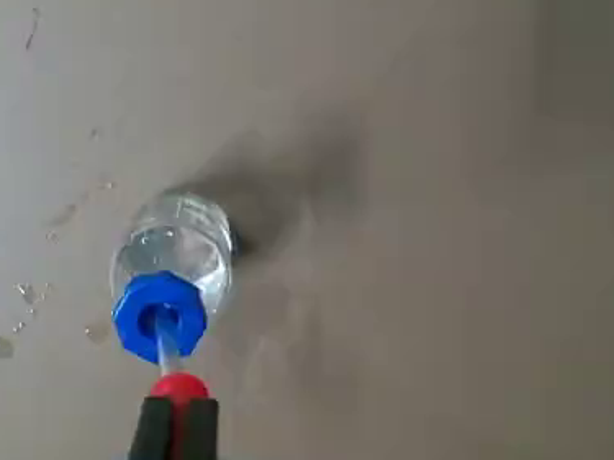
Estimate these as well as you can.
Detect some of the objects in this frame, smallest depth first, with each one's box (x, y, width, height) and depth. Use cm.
- clear glass bottle: [110, 192, 123, 129]; 28.6 cm
- water droplet: [84, 319, 27, 25]; 36.1 cm

